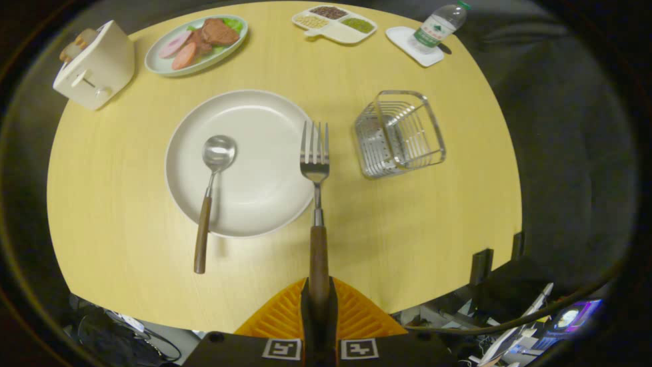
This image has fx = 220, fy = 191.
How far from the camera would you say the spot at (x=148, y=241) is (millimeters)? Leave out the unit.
234
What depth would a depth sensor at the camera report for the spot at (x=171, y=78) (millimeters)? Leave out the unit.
281
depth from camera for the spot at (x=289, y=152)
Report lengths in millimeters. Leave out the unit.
290
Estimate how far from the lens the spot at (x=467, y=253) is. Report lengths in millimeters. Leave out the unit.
328
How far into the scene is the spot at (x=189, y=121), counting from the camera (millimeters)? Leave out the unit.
252
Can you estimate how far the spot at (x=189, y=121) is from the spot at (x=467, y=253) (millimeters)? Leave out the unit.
526
